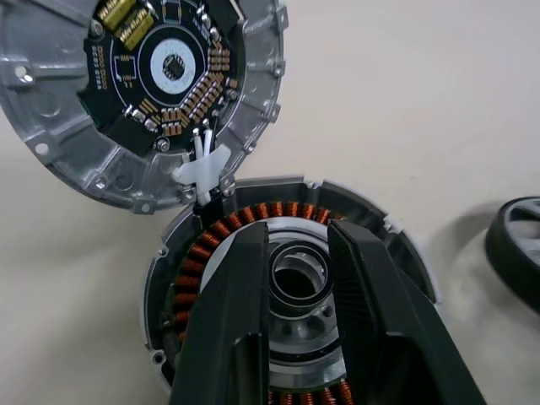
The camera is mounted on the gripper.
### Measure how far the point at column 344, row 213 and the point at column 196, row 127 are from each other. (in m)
0.065 m

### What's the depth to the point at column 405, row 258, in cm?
11.7 cm

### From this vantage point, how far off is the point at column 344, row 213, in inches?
5.1 in

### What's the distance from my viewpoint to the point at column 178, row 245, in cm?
11.7 cm

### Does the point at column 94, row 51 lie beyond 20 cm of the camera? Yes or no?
no

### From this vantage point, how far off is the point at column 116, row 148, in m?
0.094 m

